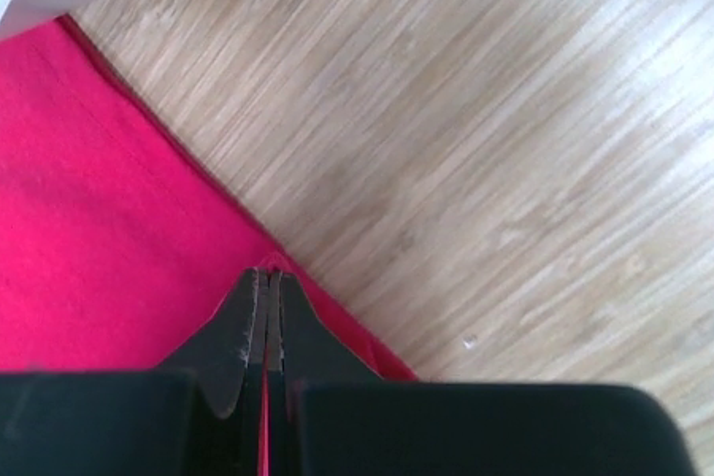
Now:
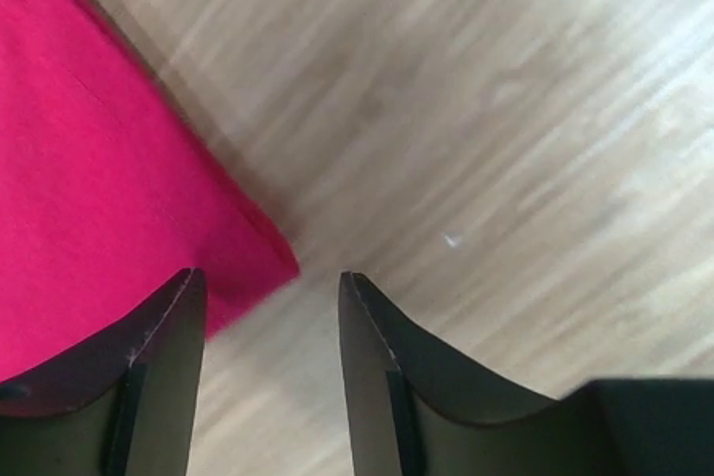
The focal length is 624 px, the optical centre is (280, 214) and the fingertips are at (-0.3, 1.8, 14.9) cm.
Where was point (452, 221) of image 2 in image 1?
[469, 329]
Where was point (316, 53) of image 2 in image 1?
[363, 198]
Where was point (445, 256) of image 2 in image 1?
[462, 355]
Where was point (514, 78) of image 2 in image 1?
[516, 227]
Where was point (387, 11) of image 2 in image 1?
[418, 172]
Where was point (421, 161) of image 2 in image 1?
[444, 282]
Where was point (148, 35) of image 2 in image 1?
[230, 175]
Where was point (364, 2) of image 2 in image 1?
[400, 163]
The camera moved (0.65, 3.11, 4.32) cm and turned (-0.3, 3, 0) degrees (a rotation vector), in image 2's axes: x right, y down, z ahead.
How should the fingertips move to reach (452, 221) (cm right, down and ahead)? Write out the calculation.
Same point in image 1: (469, 329)
Lens distortion: small
Corrected for the turn = (469, 329) rotated by (0.3, -3, 0) degrees = (434, 324)
Disparity in y = 324 - 221 = 103 px
Pixels from centre = 324 - 214 = 110 px
Depth = (focal length * move down - pixels from centre * move ahead) / disparity = (624 * 3.11 - 110 * 4.32) / 103 = (1940.64 - 475.2) / 103 = 1465.44 / 103 = 14.2 cm
Right of the camera = (x - centre x) * depth / focal length = (452 - 280) * 14.2 / 624 = 3.9 cm
Down from the camera = (y - centre y) * depth / focal length = (221 - 214) * 14.2 / 624 = 0.2 cm
From the fingertips = (right, down, depth) - fingertips = (3.9, 0.2, 14.2) - (-0.3, 1.8, 14.9) = (4.2, -1.6, -0.7) cm
Is that point where the fingertips would close? maybe
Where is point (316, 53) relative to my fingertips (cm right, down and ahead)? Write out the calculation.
Same point in image 1: (363, 198)
Lens distortion: small
Corrected for the turn = (363, 198) rotated by (0.3, -3, 0) degrees = (330, 195)
Disparity in y = 195 - 53 = 142 px
Pixels from centre = 195 - 214 = -19 px
Depth = (focal length * move down - pixels from centre * move ahead) / disparity = (624 * 3.11 - (-19) * 4.32) / 142 = (1940.64 - (-82.08)) / 142 = 2022.72 / 142 = 14.2 cm
Right of the camera = (x - centre x) * depth / focal length = (316 - 280) * 14.2 / 624 = 0.8 cm
Down from the camera = (y - centre y) * depth / focal length = (53 - 214) * 14.2 / 624 = -3.7 cm
From the fingertips = (right, down, depth) - fingertips = (0.8, -3.7, 14.2) - (-0.3, 1.8, 14.9) = (1.1, -5.5, -0.7) cm
Is that point where the fingertips would close? no
